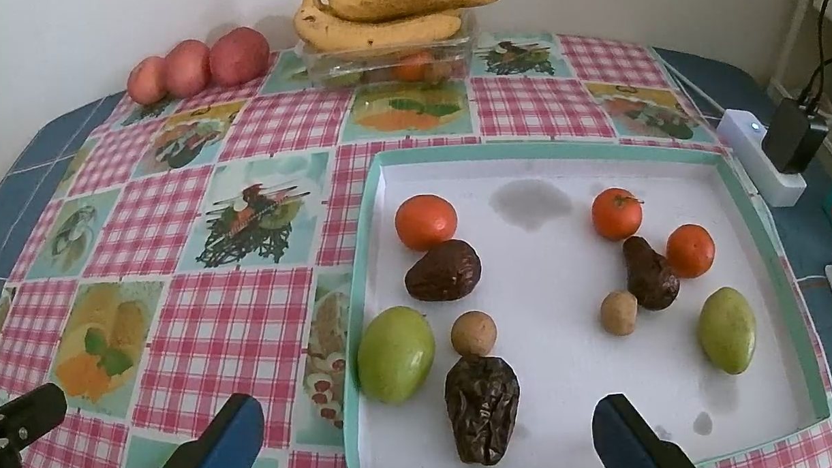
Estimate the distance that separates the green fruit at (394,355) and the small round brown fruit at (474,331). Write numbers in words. forty-six millimetres
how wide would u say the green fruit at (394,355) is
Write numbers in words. thirty-eight millimetres
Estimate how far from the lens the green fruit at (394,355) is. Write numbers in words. two hundred two millimetres
